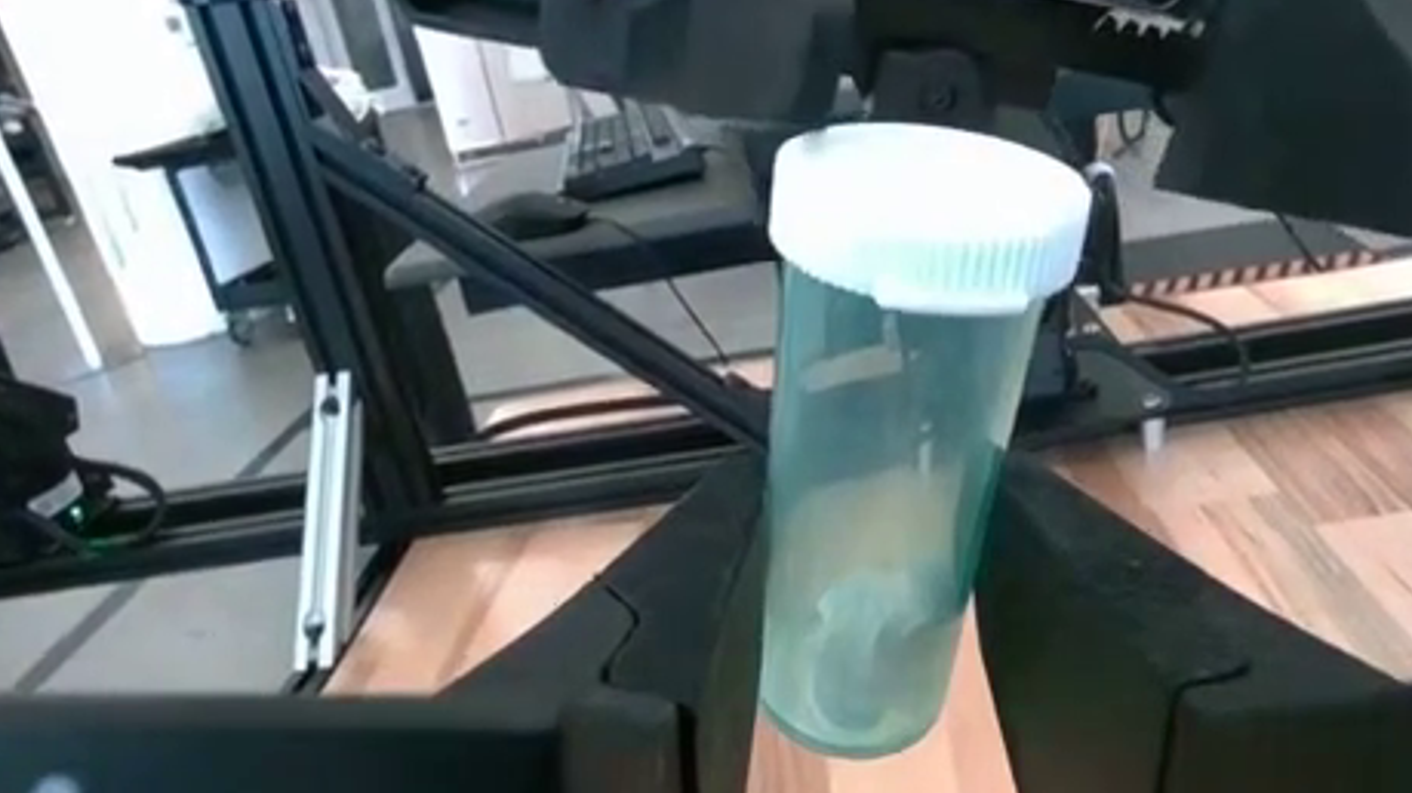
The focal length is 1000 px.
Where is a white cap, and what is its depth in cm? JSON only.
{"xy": [927, 216], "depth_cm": 7.9}
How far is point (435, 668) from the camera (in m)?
0.456
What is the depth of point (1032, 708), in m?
0.086
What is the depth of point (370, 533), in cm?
56.3
